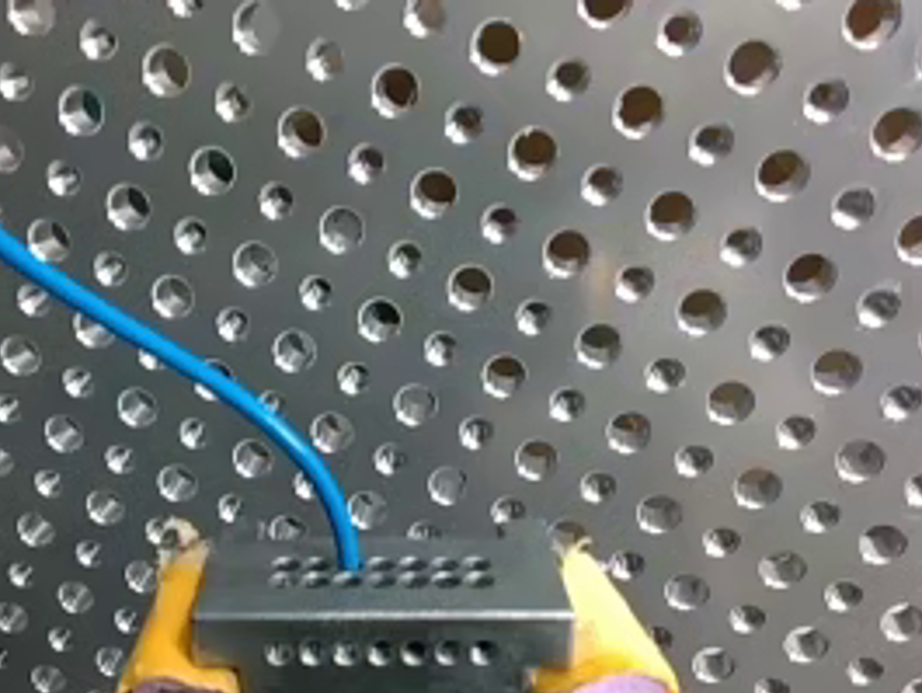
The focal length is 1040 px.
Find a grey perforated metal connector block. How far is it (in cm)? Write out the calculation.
Position in the image: (433, 625)
Endpoints: (195, 627), (567, 608)
Size in pixels = sqrt((567 - 195)^2 + (627 - 608)^2) = 372 px
Physical size ≈ 3.9 cm
Distance = focal length * physical size / size in pixels = 1040 * 3.9 / 372 = 10.9 cm
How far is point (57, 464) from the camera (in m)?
0.245
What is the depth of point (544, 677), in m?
0.112
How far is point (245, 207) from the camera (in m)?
0.212
